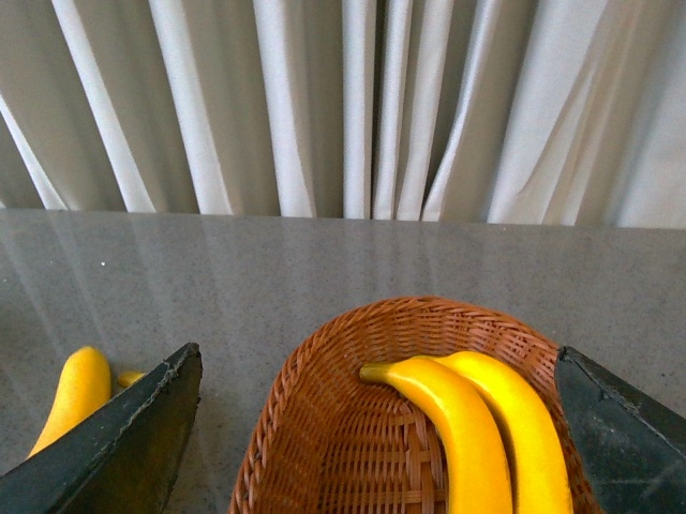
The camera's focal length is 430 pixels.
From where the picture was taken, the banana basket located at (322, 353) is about 35 cm away.
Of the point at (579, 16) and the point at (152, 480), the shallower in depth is the point at (152, 480).
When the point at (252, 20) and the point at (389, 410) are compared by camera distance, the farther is the point at (252, 20).
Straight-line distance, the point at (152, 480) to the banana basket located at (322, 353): 27 cm.
